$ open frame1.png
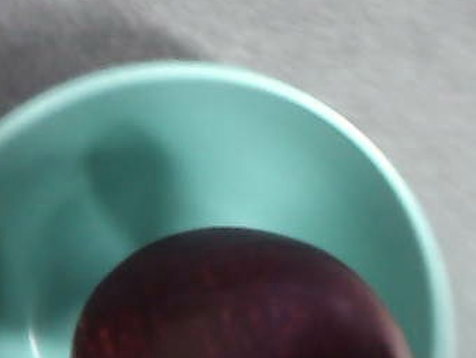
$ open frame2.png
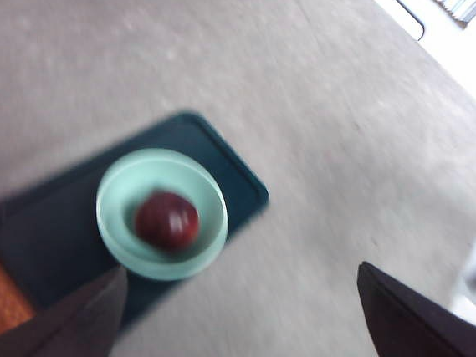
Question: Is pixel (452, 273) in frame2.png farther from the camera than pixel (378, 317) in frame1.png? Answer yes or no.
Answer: Yes.

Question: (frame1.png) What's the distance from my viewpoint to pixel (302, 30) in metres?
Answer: 0.206 meters.

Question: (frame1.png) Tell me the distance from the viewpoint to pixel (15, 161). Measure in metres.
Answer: 0.140 meters.

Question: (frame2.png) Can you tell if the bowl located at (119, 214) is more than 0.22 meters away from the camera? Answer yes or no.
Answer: Yes.

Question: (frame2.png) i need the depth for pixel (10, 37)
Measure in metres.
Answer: 0.455 meters.

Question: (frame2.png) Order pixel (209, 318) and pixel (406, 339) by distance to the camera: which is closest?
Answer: Pixel (406, 339).

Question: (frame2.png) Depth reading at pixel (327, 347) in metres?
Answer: 0.412 meters.

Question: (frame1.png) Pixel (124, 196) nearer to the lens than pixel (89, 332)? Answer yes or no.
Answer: No.

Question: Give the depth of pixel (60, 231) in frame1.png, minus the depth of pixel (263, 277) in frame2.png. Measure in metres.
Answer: -0.255 meters.

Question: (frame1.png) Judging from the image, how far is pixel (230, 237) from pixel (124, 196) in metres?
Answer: 0.066 meters.

